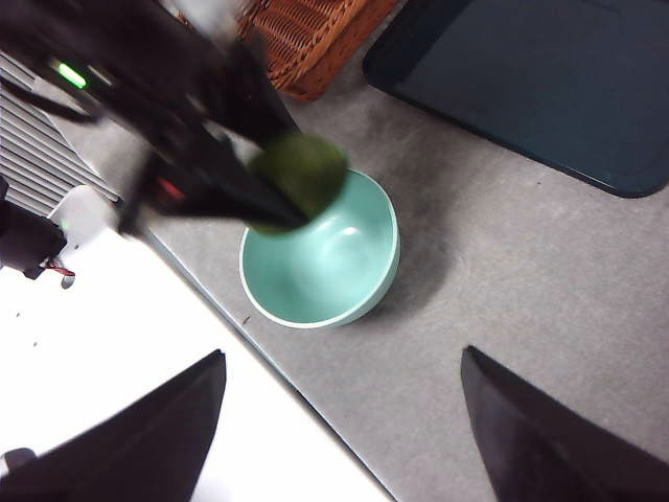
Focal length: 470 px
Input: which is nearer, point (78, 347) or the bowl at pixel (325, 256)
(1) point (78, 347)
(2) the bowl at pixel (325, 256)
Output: (2)
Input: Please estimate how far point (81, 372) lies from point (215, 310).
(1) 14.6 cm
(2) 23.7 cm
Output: (1)
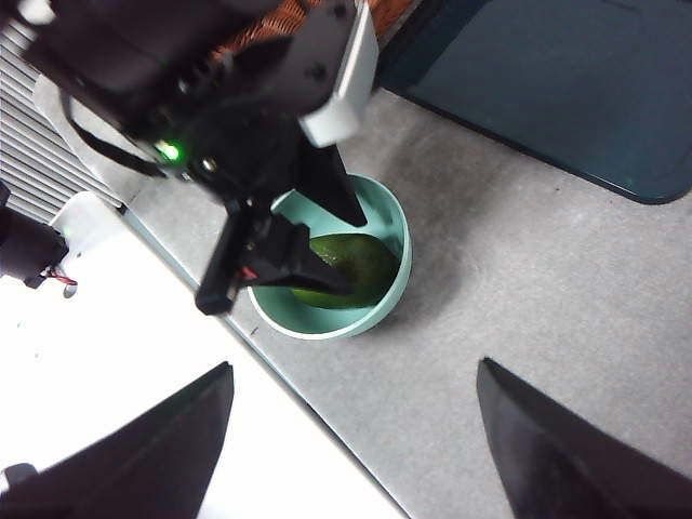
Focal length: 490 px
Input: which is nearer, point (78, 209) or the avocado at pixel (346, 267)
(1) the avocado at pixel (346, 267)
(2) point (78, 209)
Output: (1)
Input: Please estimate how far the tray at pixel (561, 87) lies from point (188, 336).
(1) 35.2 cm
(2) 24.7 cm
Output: (1)
